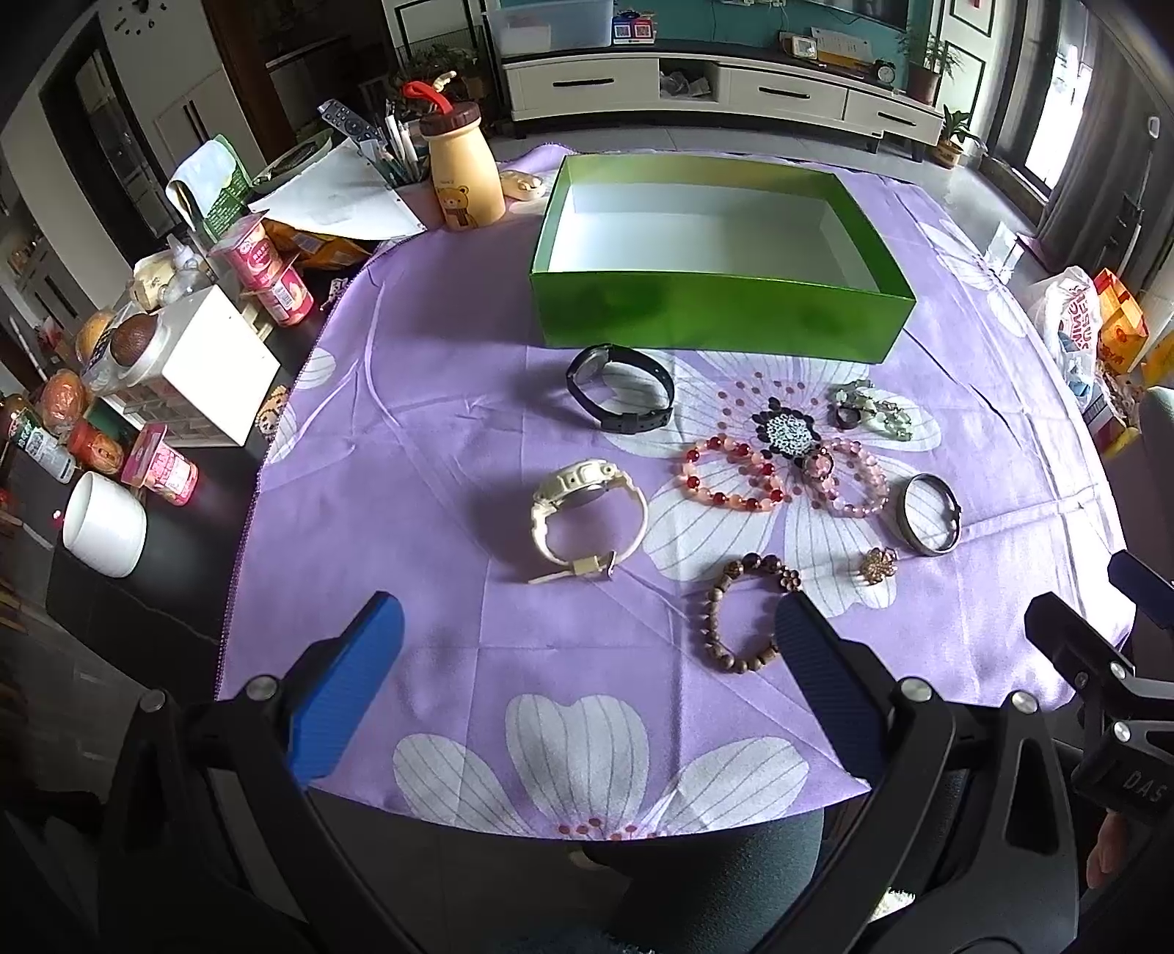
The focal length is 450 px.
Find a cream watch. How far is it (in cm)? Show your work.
Position in the image: (577, 485)
Edges: (588, 574), (591, 458)
Apparent size = sqrt((591 - 588)**2 + (574 - 458)**2) = 116 px
Actual size ~ 6.1 cm
Depth = focal length * actual size / apparent size = 450 * 6.1 / 116 = 23.7 cm
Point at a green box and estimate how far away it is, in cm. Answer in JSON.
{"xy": [658, 249], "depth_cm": 38.2}
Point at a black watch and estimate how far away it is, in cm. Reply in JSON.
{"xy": [588, 362], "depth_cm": 29.3}
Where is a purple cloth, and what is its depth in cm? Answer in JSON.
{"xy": [569, 707], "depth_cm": 21.5}
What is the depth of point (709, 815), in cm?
17.8
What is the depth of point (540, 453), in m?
0.290
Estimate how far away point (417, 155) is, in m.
0.402
